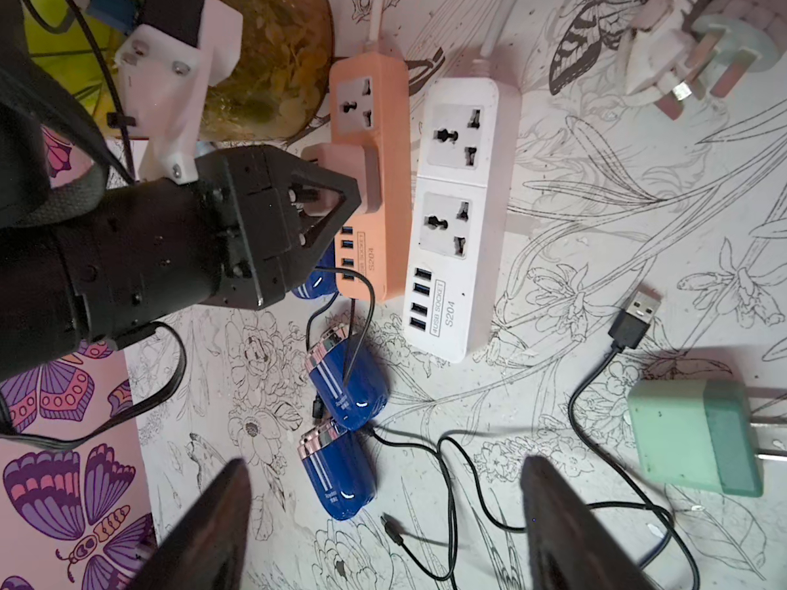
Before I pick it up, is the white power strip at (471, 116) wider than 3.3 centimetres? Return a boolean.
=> true
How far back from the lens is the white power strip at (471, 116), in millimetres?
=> 252
